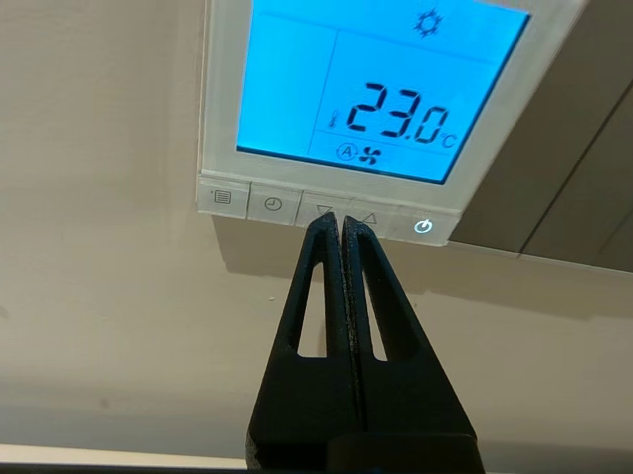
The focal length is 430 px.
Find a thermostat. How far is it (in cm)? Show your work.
Position in the image: (366, 93)
Endpoints: (202, 122), (515, 122)
Size in pixels = 515 − 202 = 313 px
True size ≈ 8.6 cm
Depth = focal length × true size / size in pixels = 430 × 8.6 / 313 = 11.8 cm
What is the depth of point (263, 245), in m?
0.17
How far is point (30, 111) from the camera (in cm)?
13.2
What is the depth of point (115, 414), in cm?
25.9
